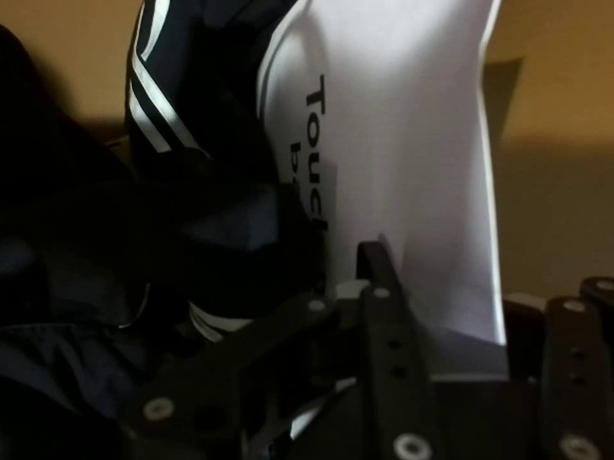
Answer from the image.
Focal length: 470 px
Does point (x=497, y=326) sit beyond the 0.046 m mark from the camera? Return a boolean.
true
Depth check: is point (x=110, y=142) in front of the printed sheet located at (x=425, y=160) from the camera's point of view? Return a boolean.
false
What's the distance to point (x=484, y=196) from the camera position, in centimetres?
Its depth is about 10.6 cm.
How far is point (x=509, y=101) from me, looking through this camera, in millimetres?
Its depth is about 295 mm.
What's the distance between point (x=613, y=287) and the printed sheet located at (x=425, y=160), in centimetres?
Straight line: 5.9 cm.
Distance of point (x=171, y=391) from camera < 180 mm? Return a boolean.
true
